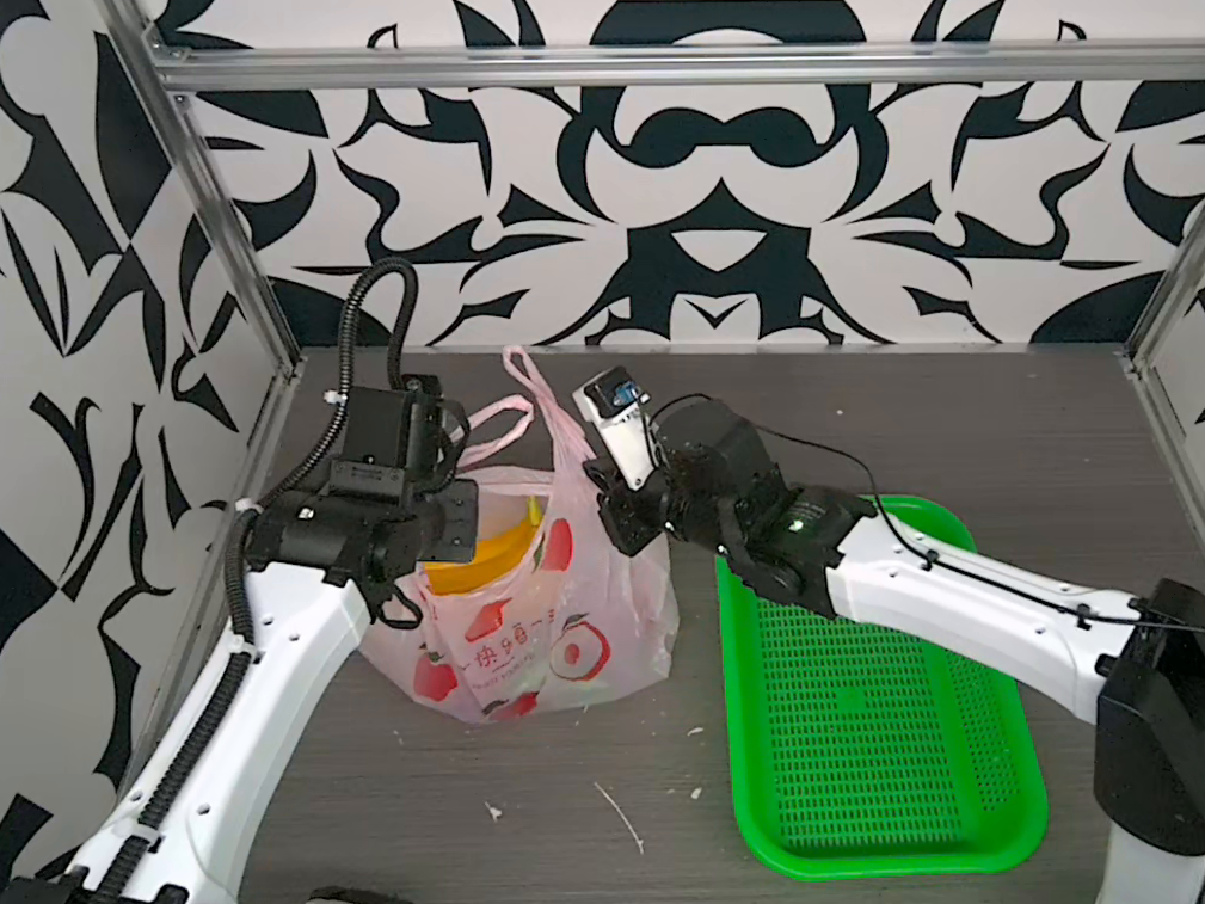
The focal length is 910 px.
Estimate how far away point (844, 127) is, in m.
1.04
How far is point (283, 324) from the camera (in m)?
1.25
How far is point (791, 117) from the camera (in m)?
1.03
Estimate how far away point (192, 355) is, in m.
1.07
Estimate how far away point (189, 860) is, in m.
0.41
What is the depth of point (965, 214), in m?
1.14
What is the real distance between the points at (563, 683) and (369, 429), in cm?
36.3
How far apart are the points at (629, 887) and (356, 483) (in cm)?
46.6
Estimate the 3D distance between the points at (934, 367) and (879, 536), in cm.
71.3
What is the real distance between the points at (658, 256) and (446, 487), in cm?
55.8
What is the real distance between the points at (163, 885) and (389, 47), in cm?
83.5
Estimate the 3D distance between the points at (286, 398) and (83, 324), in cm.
38.0
